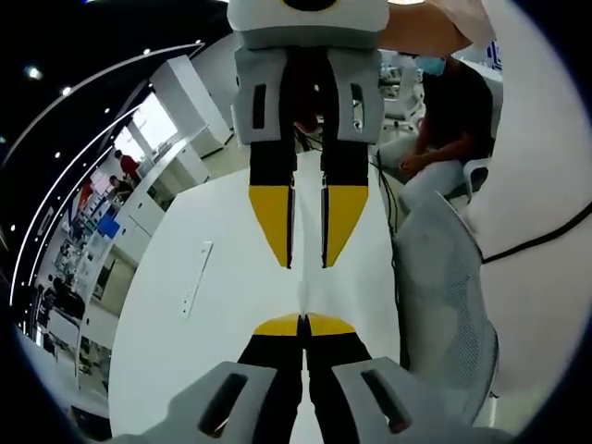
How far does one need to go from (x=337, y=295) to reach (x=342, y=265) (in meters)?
0.072

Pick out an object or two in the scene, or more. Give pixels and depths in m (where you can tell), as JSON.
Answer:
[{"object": "white table", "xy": [176, 361], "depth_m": 0.383}, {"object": "narrow white strip", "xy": [196, 277], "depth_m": 0.573}, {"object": "grey mesh chair", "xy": [444, 296]}]

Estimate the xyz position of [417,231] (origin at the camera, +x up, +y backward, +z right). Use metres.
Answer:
(-0.019, -0.335, 0.230)

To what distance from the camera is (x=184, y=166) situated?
8.684 feet

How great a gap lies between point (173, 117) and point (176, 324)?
15.413ft

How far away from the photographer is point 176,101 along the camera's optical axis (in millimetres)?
3030

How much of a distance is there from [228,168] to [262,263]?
9.457 feet

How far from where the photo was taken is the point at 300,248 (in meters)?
0.510

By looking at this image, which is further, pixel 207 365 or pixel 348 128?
pixel 207 365

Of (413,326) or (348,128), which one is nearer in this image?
(348,128)

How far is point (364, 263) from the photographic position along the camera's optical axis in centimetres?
41.7

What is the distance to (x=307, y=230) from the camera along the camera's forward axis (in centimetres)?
53.9

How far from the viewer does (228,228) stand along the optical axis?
2.221ft

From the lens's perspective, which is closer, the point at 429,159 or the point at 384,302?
the point at 384,302

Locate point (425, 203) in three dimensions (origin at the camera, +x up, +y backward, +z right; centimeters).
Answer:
(3.4, -31.9, 23.8)

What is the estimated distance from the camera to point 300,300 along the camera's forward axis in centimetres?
41.6

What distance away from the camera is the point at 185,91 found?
2.886 m

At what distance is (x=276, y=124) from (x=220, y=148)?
4575 mm
